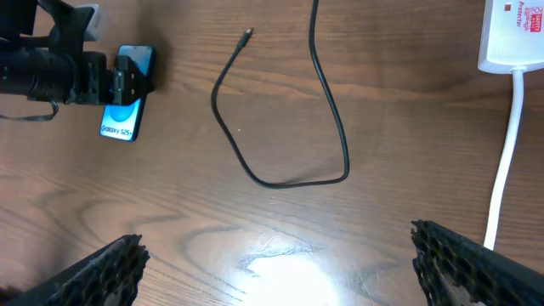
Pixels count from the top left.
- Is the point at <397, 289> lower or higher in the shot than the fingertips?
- In the shot, the point at <397, 289> appears lower than the fingertips.
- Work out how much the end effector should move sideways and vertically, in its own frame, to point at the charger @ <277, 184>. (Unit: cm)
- You'd move 0.9 centimetres to the right and 11.4 centimetres down.
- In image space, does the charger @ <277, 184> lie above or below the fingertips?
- In the frame, the charger @ <277, 184> is above the fingertips.
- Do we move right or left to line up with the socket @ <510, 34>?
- I'm going with right.
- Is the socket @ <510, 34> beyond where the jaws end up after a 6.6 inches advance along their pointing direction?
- yes
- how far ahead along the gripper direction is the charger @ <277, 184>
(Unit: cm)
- Roughly 23.1 centimetres.
